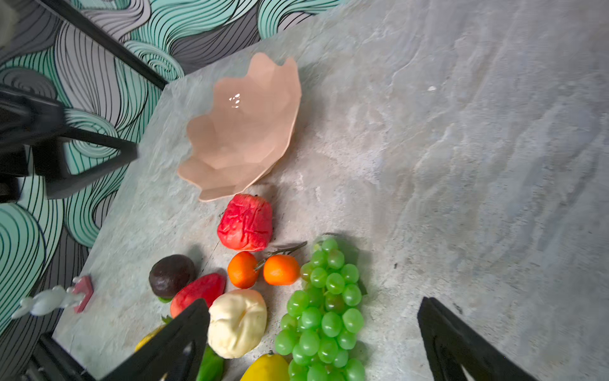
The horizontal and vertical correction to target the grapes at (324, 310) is 1 centimeter to the right and 10 centimeters down.
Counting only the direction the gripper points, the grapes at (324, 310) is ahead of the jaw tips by 7 centimeters.
